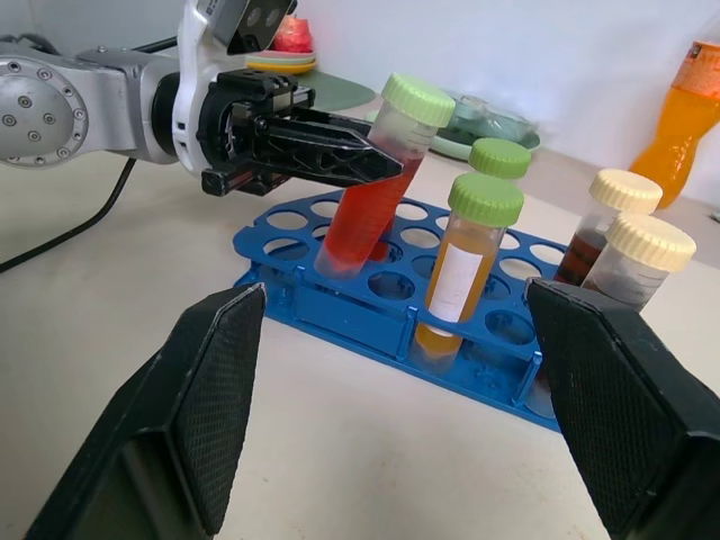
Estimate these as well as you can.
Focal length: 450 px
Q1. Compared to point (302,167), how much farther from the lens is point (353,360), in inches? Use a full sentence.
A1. The front-to-back separation from point (302,167) back to point (353,360) is 2.1 in.

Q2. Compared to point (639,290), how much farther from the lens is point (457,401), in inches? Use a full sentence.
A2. The front-to-back separation from point (639,290) back to point (457,401) is 2.6 in.

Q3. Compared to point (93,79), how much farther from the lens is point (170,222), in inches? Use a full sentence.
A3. The front-to-back separation from point (93,79) back to point (170,222) is 5.5 in.

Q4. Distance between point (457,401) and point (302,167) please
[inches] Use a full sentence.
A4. A straight line from point (457,401) to point (302,167) would be 6.2 in long.

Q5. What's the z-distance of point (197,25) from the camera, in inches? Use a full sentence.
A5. The depth of point (197,25) is 7.9 in.

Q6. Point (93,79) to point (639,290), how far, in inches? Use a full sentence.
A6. The segment joining point (93,79) and point (639,290) has a length of 11.0 in.

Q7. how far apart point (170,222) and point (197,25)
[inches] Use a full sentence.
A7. Point (197,25) lies at a distance from point (170,222) of about 7.6 in.

